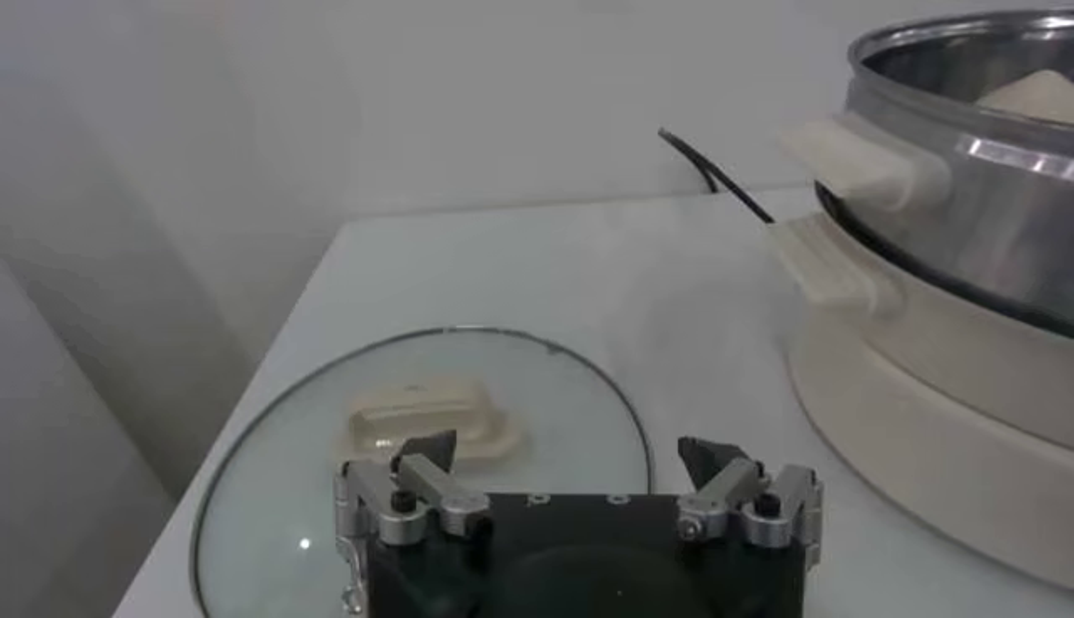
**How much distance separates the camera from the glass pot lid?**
32.3cm, roughly.

